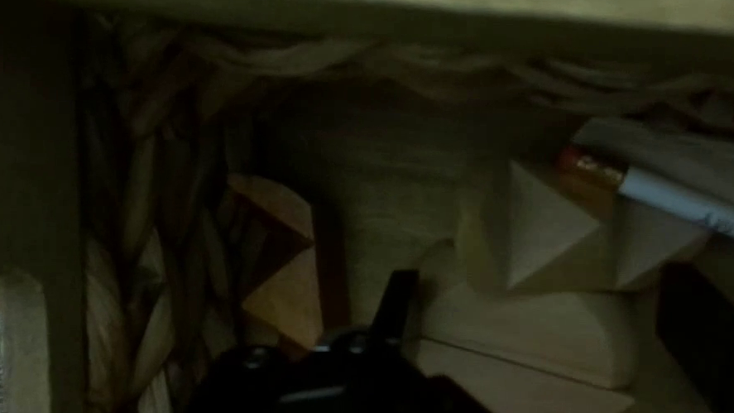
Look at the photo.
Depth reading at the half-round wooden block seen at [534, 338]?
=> about 6.2 in
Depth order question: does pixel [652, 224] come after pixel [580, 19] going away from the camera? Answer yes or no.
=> yes
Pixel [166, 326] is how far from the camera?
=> about 6.1 in
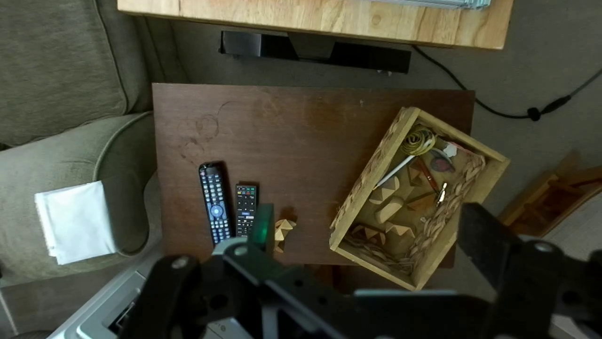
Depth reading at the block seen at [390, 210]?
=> about 28.3 in
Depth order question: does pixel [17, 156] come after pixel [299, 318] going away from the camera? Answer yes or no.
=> yes
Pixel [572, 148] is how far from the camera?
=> about 47.7 in
